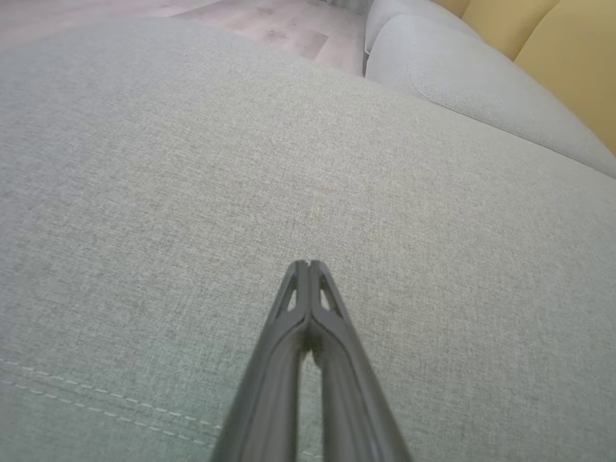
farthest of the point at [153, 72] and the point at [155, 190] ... the point at [153, 72]
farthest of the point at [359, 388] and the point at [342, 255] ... the point at [342, 255]
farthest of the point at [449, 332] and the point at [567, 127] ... the point at [567, 127]
